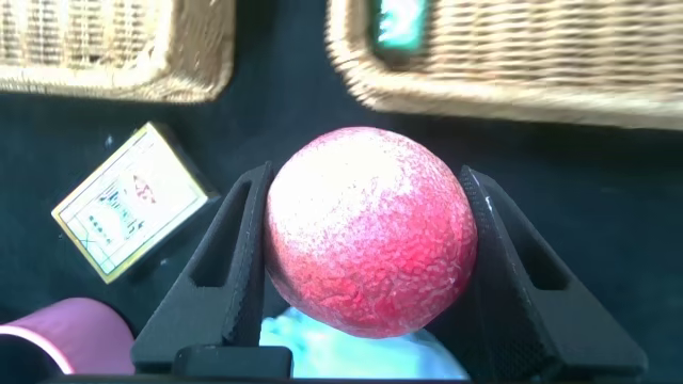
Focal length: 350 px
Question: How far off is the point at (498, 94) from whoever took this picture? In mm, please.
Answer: I'd say 136 mm.

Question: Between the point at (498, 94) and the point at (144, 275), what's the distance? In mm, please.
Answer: approx 250 mm

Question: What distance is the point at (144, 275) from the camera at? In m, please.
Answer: Looks like 0.246 m.

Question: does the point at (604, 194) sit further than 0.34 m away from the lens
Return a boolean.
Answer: False

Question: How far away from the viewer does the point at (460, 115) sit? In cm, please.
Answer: 20.3 cm from the camera.

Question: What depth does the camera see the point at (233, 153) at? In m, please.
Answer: 0.225 m from the camera.

